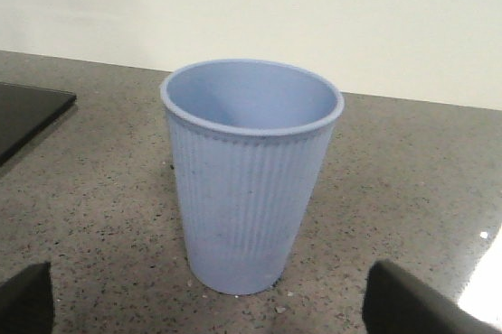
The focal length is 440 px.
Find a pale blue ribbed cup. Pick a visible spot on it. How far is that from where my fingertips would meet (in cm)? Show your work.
Where the fingertips would meet: pixel (218, 293), depth ≈ 11.7 cm
Pale blue ribbed cup: pixel (222, 106), depth ≈ 23.6 cm
Ahead = object depth - fingertip depth = 23.6 - 11.7 = 11.9 cm
Right of the fingertips ≈ 0.2 cm
Down from the fingertips ≈ -6.8 cm
Distance = √(ahead² + right² + down²) = √(11.9² + 0.2² + (-6.8)²) = 13.7 cm
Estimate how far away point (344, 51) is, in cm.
46.1
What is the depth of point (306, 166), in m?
0.185
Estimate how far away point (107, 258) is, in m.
0.259
